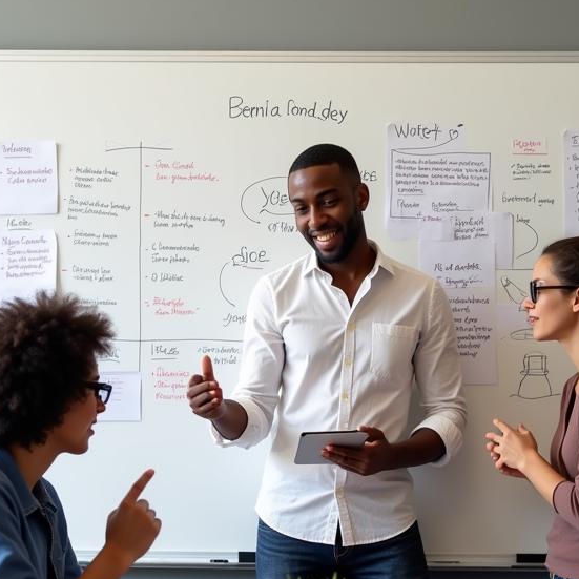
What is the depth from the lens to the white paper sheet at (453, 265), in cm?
328.9
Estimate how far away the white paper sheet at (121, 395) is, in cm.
331.4
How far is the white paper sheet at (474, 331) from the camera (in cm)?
327.7
